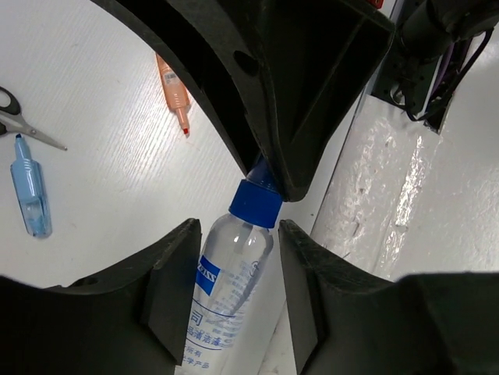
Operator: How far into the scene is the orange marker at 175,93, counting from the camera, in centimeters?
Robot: 36 cm
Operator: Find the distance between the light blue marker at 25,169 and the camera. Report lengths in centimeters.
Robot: 33 cm
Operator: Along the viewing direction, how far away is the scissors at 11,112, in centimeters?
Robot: 34 cm
